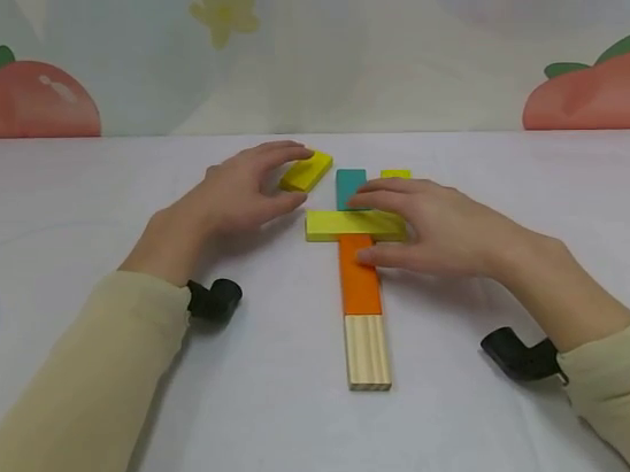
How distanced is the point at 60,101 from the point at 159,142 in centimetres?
12.0

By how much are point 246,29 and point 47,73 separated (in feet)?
0.746

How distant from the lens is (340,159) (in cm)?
58.6

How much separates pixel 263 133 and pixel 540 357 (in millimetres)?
365

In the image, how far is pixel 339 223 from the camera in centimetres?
51.4

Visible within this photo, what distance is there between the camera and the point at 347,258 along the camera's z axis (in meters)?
0.496

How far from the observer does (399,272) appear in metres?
0.495

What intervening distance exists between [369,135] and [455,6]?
17.0 centimetres

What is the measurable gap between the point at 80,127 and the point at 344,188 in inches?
12.42

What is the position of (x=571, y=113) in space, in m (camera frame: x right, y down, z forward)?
(0.267, -0.144, 0.593)

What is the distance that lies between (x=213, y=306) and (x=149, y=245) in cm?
7.3

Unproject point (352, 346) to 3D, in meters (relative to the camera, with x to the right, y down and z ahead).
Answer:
(0.027, 0.091, 0.435)

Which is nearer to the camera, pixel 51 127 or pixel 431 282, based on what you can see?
pixel 431 282

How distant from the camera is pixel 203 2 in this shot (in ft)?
1.550

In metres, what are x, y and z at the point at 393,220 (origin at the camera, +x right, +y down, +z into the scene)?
(0.071, -0.016, 0.516)

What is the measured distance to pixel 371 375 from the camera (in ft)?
1.371

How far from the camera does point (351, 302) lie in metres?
0.462

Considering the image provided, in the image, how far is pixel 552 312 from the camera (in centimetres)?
37.3

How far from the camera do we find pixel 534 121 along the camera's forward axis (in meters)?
0.600

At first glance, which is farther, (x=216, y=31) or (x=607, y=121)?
(x=607, y=121)

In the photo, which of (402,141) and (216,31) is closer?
(216,31)
